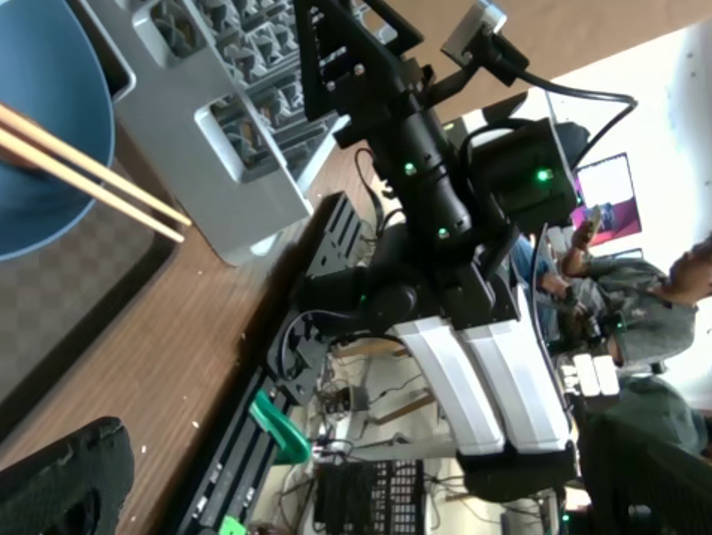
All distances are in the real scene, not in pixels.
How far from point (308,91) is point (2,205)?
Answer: 18.7 cm
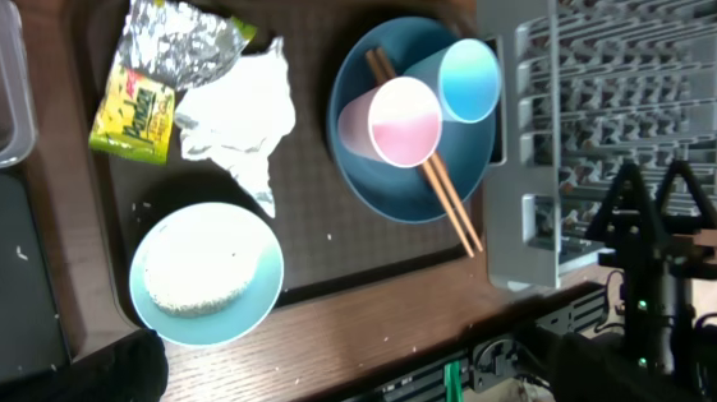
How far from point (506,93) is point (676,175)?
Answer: 19.8 cm
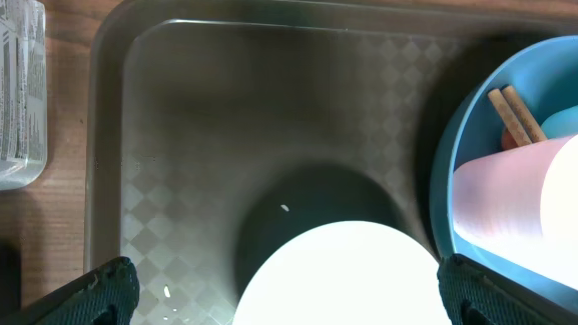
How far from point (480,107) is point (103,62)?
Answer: 24.2 cm
